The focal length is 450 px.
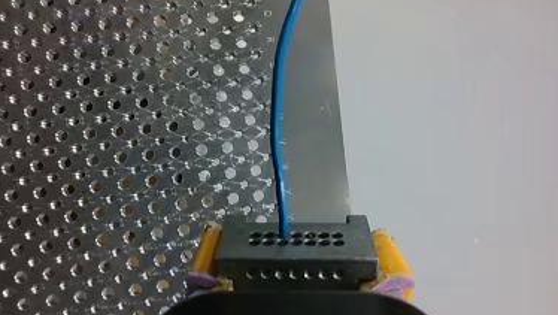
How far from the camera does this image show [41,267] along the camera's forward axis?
33.8 centimetres

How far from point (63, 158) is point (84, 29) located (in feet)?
0.33

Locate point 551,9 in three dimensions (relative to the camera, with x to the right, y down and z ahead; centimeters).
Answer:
(23.8, -12.9, 39.3)

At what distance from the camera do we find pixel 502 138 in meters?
0.38

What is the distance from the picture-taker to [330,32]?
1.207ft

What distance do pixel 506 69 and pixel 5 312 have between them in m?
0.44

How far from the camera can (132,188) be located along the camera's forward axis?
1.138 feet

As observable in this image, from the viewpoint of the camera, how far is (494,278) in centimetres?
37.7

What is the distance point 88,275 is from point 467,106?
333 millimetres

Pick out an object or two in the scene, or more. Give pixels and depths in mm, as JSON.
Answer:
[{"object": "perforated table", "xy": [85, 135], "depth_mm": 347}]

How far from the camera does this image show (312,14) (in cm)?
36.7

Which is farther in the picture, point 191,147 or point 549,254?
point 549,254

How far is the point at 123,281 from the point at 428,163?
0.861 ft

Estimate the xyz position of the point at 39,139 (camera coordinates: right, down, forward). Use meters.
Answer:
(-0.179, -0.013, 0.344)

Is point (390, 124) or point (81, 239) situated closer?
point (81, 239)

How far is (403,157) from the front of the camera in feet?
1.22

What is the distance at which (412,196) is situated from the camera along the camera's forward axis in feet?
1.22
